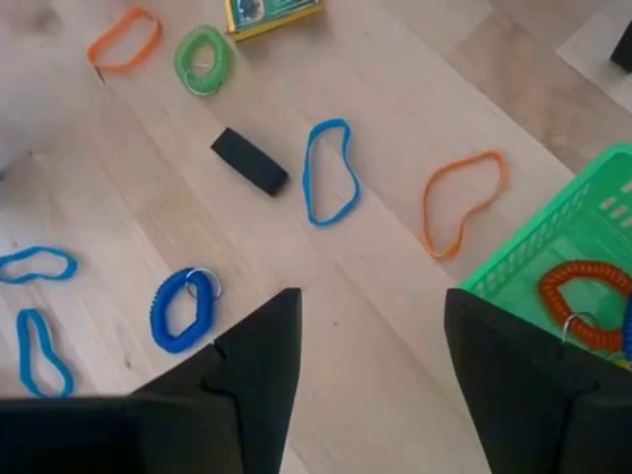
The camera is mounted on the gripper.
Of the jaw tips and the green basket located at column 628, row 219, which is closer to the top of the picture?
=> the green basket located at column 628, row 219
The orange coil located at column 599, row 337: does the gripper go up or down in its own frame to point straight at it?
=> down
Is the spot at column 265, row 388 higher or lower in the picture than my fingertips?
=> lower
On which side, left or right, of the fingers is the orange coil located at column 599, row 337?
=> right
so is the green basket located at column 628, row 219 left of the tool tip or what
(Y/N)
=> N
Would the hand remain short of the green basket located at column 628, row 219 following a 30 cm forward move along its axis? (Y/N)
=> N
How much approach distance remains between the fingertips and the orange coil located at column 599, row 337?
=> about 93 mm
